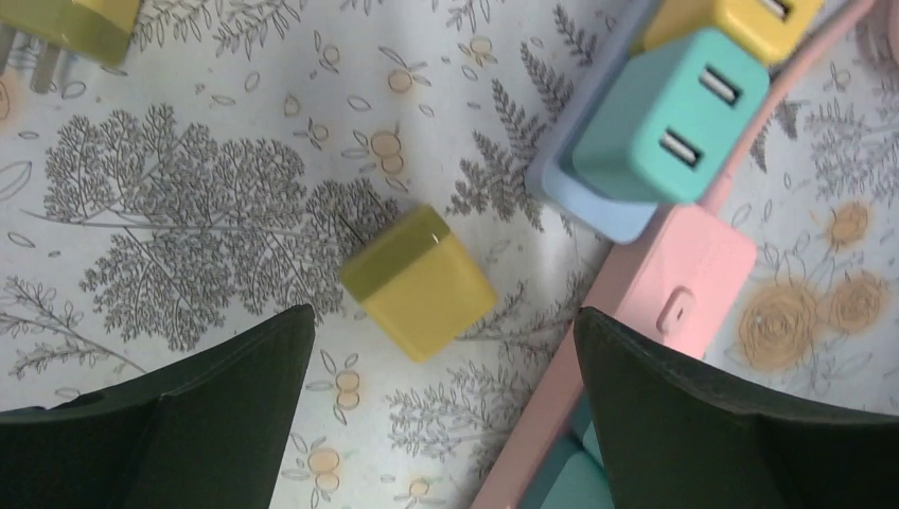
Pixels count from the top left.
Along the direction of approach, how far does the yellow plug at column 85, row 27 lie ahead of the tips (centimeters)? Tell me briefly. Looks like 5.8 centimetres.
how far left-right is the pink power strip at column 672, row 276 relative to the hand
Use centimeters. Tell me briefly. About 8.4 centimetres to the right.
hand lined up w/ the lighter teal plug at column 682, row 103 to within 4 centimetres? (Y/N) N
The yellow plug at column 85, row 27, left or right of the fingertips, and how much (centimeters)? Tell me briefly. 10.8 centimetres to the left or so.
